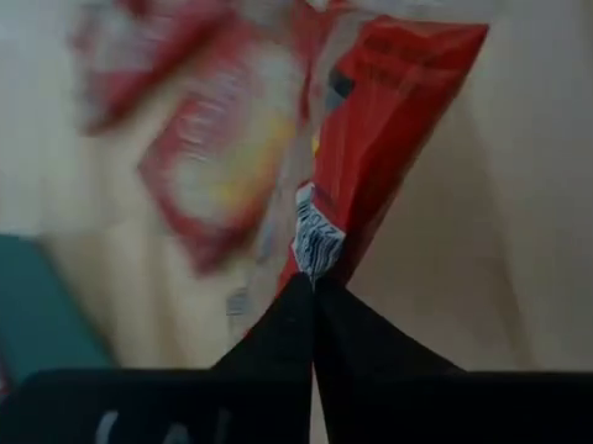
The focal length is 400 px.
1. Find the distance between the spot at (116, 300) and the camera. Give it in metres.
0.31m.
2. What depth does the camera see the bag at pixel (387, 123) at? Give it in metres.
0.10m.
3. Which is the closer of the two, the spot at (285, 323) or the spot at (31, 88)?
The spot at (285, 323).
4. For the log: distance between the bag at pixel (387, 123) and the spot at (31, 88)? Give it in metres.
0.42m.
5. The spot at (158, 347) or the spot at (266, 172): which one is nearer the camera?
The spot at (266, 172).
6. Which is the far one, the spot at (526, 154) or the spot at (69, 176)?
The spot at (69, 176).
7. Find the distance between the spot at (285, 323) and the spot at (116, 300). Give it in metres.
0.28m.
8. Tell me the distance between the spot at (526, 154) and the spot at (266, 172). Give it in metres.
0.13m.
